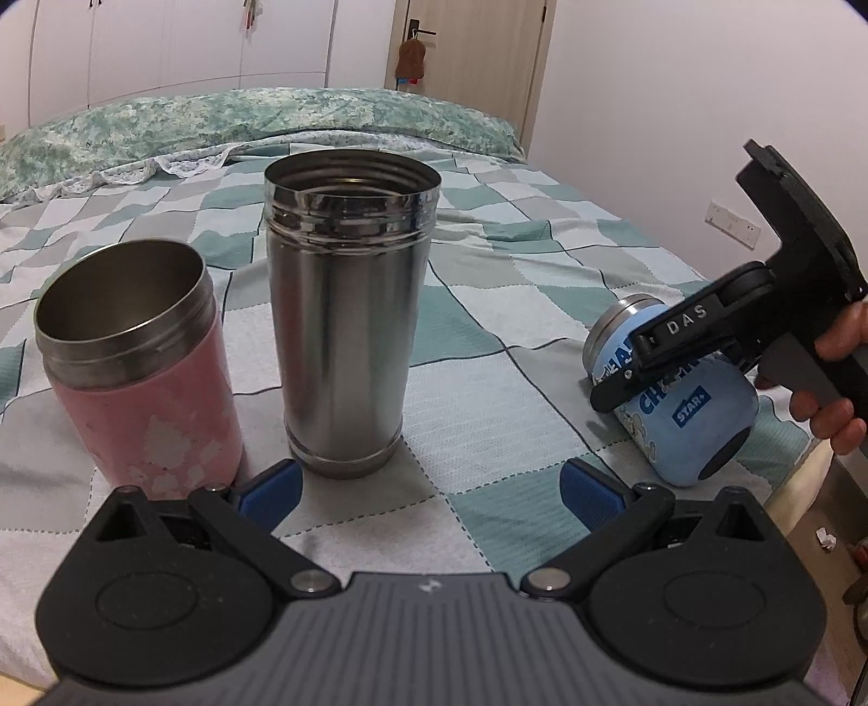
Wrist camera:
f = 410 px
Question: If a robot used the blue cartoon cup at <683, 414>'s position as its estimate of where the tall steel tumbler is, which way would that estimate be off in the image, right or left?
Answer: Right

Question: If I drag the pink cup at <138, 363> straight away from the tall steel tumbler, which way does it move in the image, left or right?
Answer: Left

Question: To touch the blue cartoon cup at <683, 414> and then the pink cup at <138, 363>, should the gripper travel to the left or right?
Answer: Left

Question: If this were one lens of a stereo pair, which would show the smaller disparity between left and right images: the pink cup at <138, 363> or the blue cartoon cup at <683, 414>?
Answer: The blue cartoon cup

